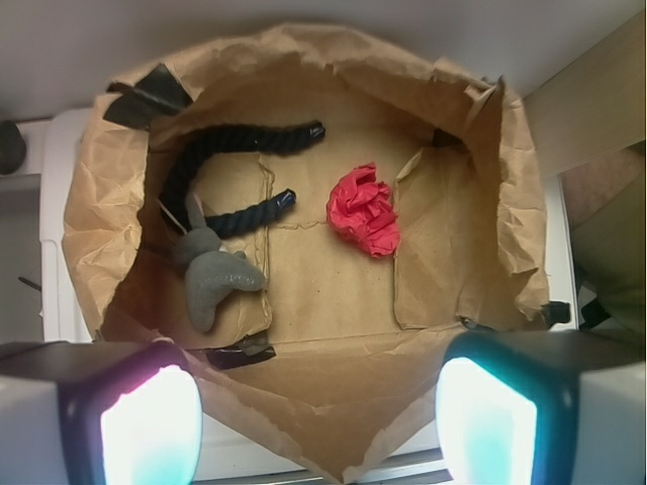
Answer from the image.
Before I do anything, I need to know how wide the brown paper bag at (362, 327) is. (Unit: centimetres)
Close to 23.2 centimetres.

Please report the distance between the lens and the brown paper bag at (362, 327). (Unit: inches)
Around 10.5 inches.

